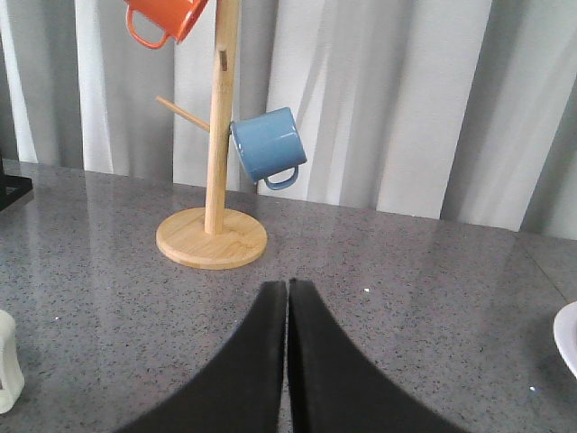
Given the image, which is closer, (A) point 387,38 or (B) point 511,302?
(B) point 511,302

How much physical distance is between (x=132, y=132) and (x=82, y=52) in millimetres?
127

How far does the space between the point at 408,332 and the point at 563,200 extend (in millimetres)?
403

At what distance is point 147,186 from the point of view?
25.96 inches

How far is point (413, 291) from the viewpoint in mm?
495

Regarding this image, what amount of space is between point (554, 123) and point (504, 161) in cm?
7.6

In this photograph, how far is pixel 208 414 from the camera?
6.1cm

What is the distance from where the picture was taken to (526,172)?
0.633m

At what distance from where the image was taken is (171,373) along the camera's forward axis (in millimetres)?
353

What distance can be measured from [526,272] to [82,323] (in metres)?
0.512

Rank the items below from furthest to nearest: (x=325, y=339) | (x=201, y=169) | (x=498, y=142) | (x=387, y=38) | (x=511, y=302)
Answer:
(x=201, y=169) → (x=498, y=142) → (x=387, y=38) → (x=511, y=302) → (x=325, y=339)

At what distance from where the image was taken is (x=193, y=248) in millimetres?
499

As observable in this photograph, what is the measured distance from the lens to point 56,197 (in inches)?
23.43

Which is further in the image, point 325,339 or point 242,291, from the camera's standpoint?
point 242,291

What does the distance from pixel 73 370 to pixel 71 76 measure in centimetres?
47.2

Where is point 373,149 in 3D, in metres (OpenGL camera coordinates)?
(0.121, 0.086, -0.657)

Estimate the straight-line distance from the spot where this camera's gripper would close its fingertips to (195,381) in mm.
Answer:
49

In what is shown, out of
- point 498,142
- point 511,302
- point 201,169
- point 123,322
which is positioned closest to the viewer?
point 123,322

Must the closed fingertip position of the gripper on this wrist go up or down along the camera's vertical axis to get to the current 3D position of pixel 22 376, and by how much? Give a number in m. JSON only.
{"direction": "down", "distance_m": 0.083}

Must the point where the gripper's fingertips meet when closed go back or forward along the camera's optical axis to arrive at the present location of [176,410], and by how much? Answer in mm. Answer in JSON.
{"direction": "back", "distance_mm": 55}

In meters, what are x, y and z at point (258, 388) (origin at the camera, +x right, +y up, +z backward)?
(-0.005, -0.028, -0.068)

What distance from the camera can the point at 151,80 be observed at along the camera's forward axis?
667 millimetres

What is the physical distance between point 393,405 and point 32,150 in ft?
2.467

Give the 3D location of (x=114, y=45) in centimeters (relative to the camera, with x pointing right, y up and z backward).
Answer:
(-24.4, 22.2, -61.3)

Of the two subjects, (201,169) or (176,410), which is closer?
(176,410)

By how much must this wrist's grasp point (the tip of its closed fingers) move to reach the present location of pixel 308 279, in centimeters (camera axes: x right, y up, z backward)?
(1.8, -4.8, -37.5)

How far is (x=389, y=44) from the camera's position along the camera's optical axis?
23.04 inches
